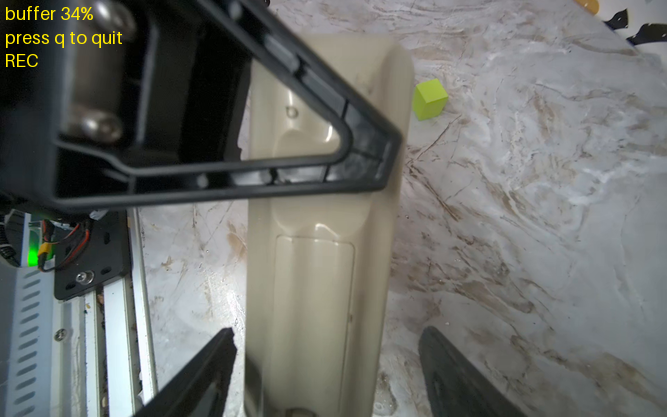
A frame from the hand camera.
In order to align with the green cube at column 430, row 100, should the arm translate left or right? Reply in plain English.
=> Looks like right.
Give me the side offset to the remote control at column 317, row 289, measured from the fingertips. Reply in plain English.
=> Roughly 0.2 cm to the left for the remote control at column 317, row 289.
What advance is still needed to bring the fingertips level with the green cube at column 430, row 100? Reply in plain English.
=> Looks like 24.1 cm.
